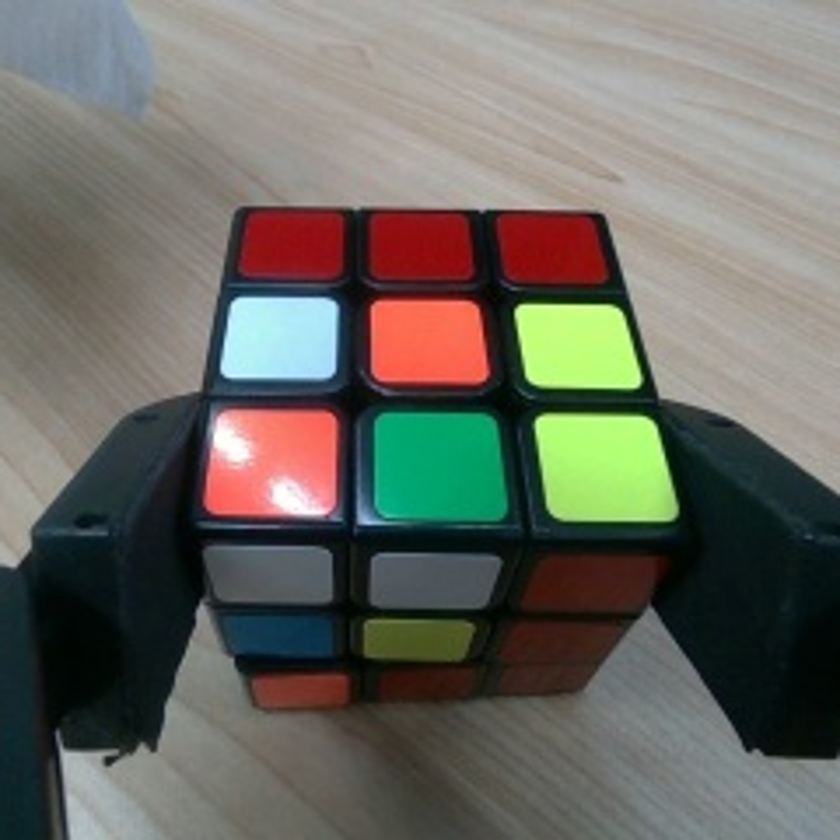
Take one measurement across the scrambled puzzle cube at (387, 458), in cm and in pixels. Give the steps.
True size ≈ 4.6 cm
Opposite edges: (201, 458), (663, 458)
Size in pixels = 663 − 201 = 462 px
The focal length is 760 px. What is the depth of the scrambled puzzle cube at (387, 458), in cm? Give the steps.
Depth = focal length × true size / size in pixels = 760 × 4.6 / 462 = 7.6 cm
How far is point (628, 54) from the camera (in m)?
0.246
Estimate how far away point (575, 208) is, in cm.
19.9
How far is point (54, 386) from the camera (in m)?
0.168
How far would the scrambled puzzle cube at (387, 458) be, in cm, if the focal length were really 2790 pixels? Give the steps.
Depth = focal length × true size / size in pixels = 2790 × 4.6 / 462 = 27.8 cm
